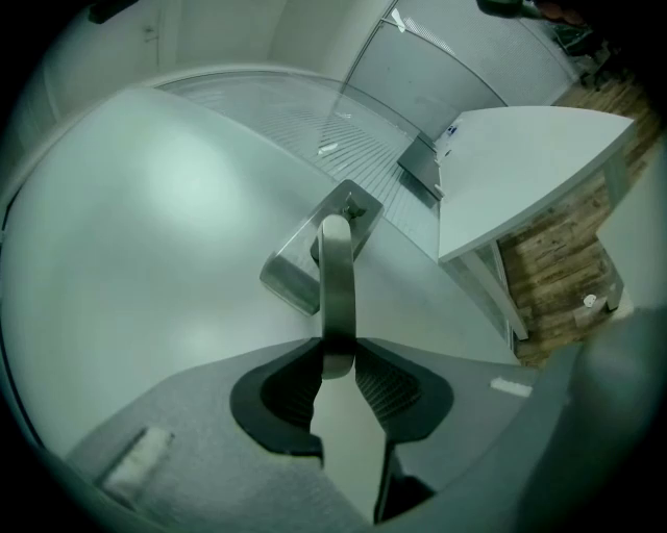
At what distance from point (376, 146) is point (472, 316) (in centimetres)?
77.2

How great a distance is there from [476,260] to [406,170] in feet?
1.25

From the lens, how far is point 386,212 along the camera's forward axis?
1.301ft

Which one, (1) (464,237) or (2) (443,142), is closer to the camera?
(1) (464,237)

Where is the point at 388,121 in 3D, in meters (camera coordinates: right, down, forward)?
(0.428, -1.150, 0.968)

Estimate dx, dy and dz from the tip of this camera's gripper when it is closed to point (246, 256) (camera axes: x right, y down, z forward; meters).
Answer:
(-0.143, -0.065, 0.112)

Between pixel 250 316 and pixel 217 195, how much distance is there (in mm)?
230

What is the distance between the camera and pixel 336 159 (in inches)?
16.51

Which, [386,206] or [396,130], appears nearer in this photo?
[386,206]

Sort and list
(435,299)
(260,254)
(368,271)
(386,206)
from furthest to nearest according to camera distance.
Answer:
(386,206), (435,299), (368,271), (260,254)

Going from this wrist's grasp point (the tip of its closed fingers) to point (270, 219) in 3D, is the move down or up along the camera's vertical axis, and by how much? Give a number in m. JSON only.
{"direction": "up", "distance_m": 0.134}

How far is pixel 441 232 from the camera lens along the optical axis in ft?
1.38

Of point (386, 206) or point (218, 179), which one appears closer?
point (218, 179)

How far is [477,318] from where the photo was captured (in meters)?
0.39

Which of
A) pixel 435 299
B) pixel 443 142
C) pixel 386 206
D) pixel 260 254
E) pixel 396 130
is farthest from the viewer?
pixel 443 142

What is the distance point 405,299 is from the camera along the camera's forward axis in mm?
315

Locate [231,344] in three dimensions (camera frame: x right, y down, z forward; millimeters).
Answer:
(-132, 103, 168)

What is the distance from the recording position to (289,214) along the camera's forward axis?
0.29 metres

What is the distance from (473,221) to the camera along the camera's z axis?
31.7cm

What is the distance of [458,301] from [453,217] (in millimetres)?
253

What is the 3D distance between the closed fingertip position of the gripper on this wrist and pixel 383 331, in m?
0.18

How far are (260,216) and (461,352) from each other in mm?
576

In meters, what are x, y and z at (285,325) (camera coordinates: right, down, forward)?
(-0.070, 0.086, 0.207)

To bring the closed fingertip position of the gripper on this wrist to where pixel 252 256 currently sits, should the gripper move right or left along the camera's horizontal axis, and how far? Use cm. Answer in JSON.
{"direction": "left", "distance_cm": 13.5}

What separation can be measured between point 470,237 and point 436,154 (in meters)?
1.17

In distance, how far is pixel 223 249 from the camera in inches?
8.30

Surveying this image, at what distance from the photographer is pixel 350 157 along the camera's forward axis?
0.46 m
